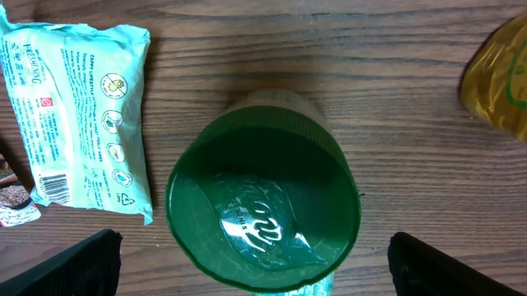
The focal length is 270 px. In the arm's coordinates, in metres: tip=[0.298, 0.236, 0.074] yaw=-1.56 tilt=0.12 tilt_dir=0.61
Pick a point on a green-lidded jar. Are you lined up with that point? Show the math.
Green-lidded jar: pixel (262, 201)
Going straight down, the gripper lands at: (260, 244)
Offset right in the image ≈ 0.000 m
Offset up in the image ≈ 0.018 m
Image right, in the arm's axes = (cos(yaw), sin(yaw)) = (cos(-1.56), sin(-1.56)) = (0.011, -1.000)
Image up, in the arm's axes = (-sin(yaw), cos(yaw)) = (1.000, 0.011)
Move = offset right × image right + offset up × image up = 0.000 × (0.011, -1.000) + 0.018 × (1.000, 0.011) = (0.018, 0.000) m
Target = tip + move = (0.298, 0.236) + (0.018, 0.000) = (0.316, 0.236) m
Length of the move = √(0.018² + 0.000²) = 0.018 m
Lined up (within 0.02 m)? 0.018 < 0.02, so yes
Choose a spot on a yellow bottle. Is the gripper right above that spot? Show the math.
Yellow bottle: pixel (495, 81)
Going straight down, the gripper lands at: (260, 244)
Offset right in the image ≈ 0.106 m
Offset up in the image ≈ 0.053 m
Image right, in the arm's axes = (cos(yaw), sin(yaw)) = (cos(-1.56), sin(-1.56)) = (0.011, -1.000)
Image up, in the arm's axes = (-sin(yaw), cos(yaw)) = (1.000, 0.011)
Move = offset right × image right + offset up × image up = 0.106 × (0.011, -1.000) + 0.053 × (1.000, 0.011) = (0.054, -0.105) m
Target = tip + move = (0.298, 0.236) + (0.054, -0.105) = (0.352, 0.131) m
Length of the move = √(0.054² + (-0.105)²) = 0.118 m
Lined up (within 0.02 m)? 0.118 ≥ 0.02, so no
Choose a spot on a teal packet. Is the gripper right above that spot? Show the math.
Teal packet: pixel (72, 64)
Going straight down, the gripper lands at: (260, 244)
Offset right in the image ≈ -0.099 m
Offset up in the image ≈ 0.059 m
Image right, in the arm's axes = (cos(yaw), sin(yaw)) = (cos(-1.56), sin(-1.56)) = (0.011, -1.000)
Image up, in the arm's axes = (-sin(yaw), cos(yaw)) = (1.000, 0.011)
Move = offset right × image right + offset up × image up = -0.099 × (0.011, -1.000) + 0.059 × (1.000, 0.011) = (0.058, 0.100) m
Target = tip + move = (0.298, 0.236) + (0.058, 0.100) = (0.356, 0.336) m
Length of the move = √(0.058² + 0.100²) = 0.116 m
Lined up (within 0.02 m)? 0.116 ≥ 0.02, so no
